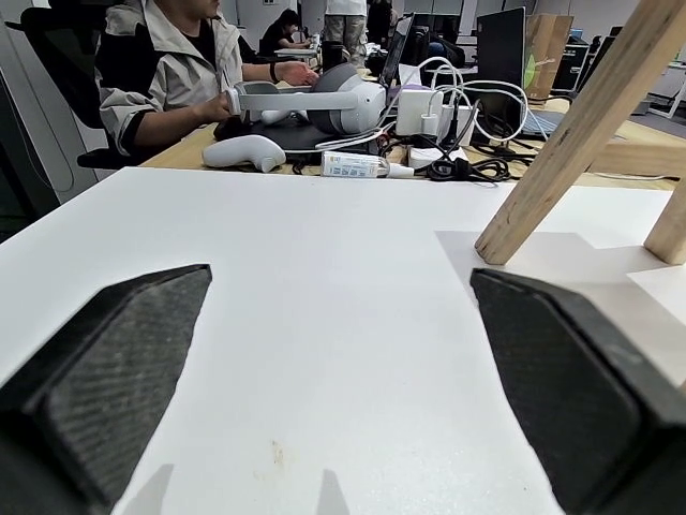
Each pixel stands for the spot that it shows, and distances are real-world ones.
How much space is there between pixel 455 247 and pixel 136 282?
0.998 ft

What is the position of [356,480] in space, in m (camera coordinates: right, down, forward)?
(0.007, 0.101, 0.153)

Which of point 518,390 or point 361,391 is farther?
point 361,391

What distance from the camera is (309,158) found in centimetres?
54.8

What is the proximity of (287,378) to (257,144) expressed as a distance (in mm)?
403

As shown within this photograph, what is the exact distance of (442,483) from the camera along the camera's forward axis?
0.500 ft

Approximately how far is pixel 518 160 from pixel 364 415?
585 mm

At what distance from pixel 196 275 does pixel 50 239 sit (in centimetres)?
33.7

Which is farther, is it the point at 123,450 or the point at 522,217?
the point at 522,217

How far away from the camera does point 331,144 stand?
0.539 meters

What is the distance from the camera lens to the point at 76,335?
0.186 ft

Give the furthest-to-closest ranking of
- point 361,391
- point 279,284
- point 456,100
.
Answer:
point 456,100 → point 279,284 → point 361,391

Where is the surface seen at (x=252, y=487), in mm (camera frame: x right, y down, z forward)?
(-41, 103, 151)

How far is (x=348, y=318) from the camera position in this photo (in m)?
0.241

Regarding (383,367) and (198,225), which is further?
(198,225)

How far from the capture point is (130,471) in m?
0.063

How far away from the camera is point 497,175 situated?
49.5 cm

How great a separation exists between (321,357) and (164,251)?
0.640 ft

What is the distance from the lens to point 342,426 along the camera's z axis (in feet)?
0.571

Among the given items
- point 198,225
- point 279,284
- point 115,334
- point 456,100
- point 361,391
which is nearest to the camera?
point 115,334

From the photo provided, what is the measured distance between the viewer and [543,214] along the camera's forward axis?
0.893ft

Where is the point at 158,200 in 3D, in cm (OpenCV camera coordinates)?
(-22.4, -8.1, 40.0)

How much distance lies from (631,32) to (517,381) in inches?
10.24
